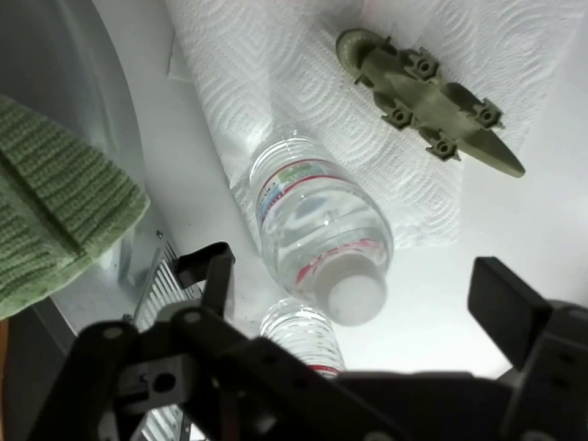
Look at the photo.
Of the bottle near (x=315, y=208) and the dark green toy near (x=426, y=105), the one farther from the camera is the dark green toy.
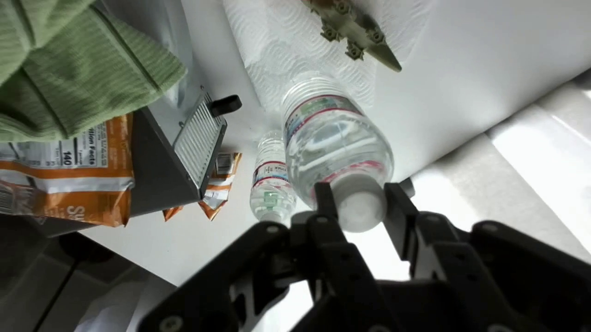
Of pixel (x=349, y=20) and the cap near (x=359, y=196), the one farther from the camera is pixel (x=349, y=20).
